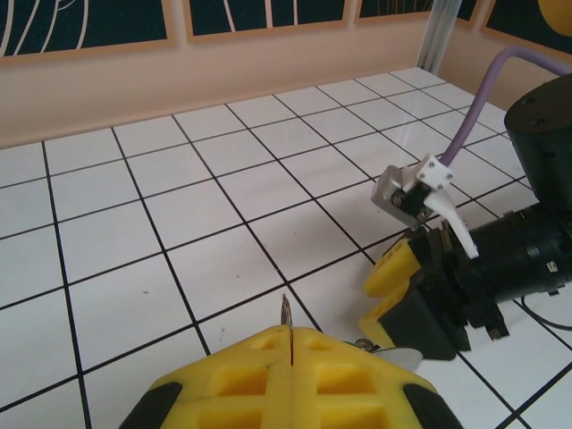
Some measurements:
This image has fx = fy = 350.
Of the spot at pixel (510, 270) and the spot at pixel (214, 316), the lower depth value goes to the spot at pixel (510, 270).
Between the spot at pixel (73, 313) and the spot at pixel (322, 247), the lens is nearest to the spot at pixel (73, 313).
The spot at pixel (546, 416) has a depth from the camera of 0.286 meters.
